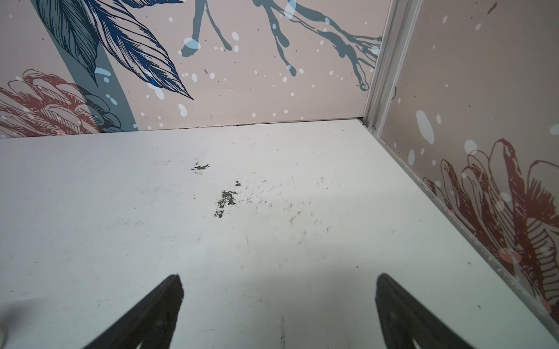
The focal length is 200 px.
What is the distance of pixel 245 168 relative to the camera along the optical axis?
32.6 centimetres

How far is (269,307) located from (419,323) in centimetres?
14.1

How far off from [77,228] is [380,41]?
23.13 inches

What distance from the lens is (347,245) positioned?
221 mm

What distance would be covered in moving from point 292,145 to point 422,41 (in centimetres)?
28.1

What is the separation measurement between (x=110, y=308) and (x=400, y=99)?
53.2 cm

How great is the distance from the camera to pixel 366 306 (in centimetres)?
17.6

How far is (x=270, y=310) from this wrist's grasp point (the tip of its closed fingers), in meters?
0.104

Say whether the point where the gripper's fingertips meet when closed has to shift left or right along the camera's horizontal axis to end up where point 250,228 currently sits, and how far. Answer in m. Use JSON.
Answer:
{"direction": "left", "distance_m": 0.034}

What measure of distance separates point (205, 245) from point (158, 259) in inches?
1.93

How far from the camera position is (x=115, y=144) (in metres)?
0.385

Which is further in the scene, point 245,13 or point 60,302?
point 245,13

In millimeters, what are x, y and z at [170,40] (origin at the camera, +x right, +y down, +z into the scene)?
(-212, -240, 384)

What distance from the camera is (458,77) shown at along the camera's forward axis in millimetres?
277

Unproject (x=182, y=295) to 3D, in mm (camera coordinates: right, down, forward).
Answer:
(-48, 57, 96)

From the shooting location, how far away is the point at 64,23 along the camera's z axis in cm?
35.5

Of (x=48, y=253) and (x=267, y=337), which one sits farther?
(x=48, y=253)

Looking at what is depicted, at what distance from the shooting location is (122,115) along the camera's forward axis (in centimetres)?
44.8

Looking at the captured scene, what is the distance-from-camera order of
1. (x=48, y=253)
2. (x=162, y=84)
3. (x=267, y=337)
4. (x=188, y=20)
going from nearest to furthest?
(x=267, y=337)
(x=48, y=253)
(x=188, y=20)
(x=162, y=84)

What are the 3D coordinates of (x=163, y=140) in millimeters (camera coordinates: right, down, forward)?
(-233, -58, 396)

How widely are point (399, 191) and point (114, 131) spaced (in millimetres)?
603

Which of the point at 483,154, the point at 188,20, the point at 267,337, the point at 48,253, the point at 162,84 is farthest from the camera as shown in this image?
the point at 162,84

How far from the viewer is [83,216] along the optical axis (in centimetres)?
25.5

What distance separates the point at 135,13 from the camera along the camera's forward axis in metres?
0.357

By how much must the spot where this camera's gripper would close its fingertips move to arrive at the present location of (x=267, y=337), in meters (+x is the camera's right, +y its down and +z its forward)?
(-0.008, 0.077, 0.066)

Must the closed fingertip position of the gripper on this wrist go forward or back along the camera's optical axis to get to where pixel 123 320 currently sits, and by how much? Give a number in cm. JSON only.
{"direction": "back", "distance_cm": 2.9}

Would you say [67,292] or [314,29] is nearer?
[67,292]
